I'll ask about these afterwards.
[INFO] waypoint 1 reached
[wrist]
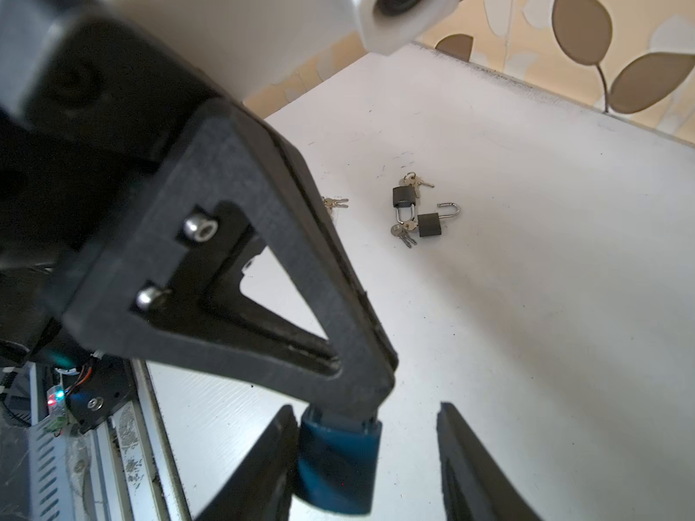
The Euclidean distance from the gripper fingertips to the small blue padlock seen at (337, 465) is 1.4 cm.
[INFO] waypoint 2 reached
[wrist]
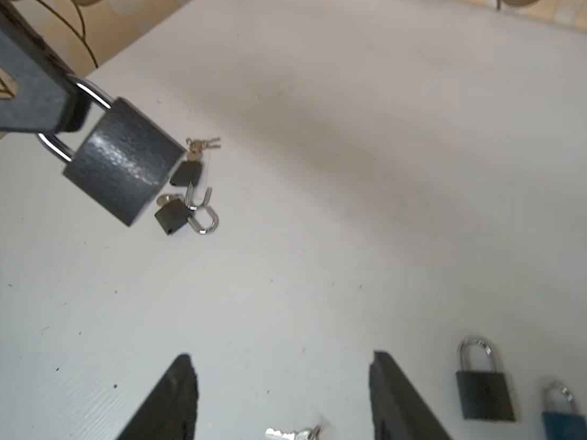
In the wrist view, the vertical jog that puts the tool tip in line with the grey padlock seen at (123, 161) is 3.5 cm up.
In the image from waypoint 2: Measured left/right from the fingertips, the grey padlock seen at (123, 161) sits 5.3 cm left.
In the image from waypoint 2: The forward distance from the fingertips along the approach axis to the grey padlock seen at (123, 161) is 4.7 cm.
